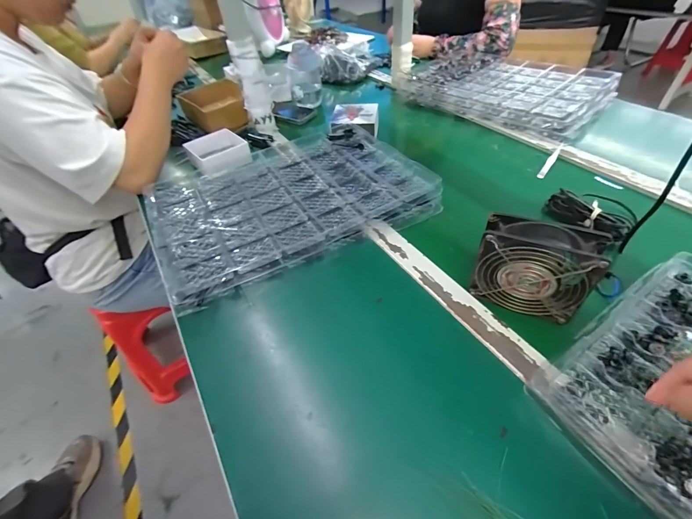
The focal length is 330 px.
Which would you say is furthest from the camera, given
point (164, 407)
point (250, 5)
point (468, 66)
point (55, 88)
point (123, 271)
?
point (250, 5)

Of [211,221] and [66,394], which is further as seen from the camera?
[66,394]

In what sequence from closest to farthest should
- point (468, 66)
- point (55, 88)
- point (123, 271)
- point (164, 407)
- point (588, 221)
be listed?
1. point (588, 221)
2. point (55, 88)
3. point (123, 271)
4. point (468, 66)
5. point (164, 407)

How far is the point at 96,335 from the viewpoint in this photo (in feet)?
4.058

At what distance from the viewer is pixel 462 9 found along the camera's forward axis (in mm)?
1176

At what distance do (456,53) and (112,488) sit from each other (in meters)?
1.758

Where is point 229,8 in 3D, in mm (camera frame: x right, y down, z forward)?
(-241, -519, 675)

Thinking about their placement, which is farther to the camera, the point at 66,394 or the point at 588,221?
the point at 66,394

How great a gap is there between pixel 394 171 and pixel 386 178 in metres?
0.028

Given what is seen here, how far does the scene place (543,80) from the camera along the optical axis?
825 mm

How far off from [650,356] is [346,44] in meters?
1.504

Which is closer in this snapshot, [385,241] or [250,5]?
[385,241]

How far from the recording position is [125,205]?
0.718 m

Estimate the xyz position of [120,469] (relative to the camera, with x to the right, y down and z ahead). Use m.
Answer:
(-0.704, 0.655, 1.017)

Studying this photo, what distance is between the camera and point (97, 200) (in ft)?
2.079

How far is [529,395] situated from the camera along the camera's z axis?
0.338m

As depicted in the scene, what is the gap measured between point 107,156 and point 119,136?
56 millimetres

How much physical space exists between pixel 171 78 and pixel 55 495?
3.435 ft

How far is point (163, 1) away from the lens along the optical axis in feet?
6.912

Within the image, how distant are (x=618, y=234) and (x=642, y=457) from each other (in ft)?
1.013

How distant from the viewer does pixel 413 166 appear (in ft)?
1.900

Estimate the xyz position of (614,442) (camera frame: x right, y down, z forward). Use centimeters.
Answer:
(23.7, 16.2, 28.9)

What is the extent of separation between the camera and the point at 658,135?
6.122ft
